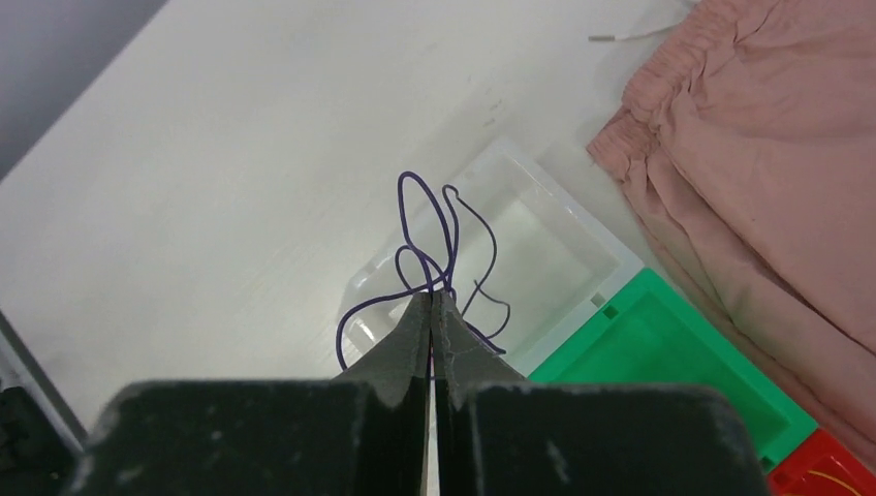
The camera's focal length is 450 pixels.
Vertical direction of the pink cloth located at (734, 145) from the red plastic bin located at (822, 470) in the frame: up
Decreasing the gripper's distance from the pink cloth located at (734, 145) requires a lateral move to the right.
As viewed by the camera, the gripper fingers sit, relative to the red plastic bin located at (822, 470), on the left.
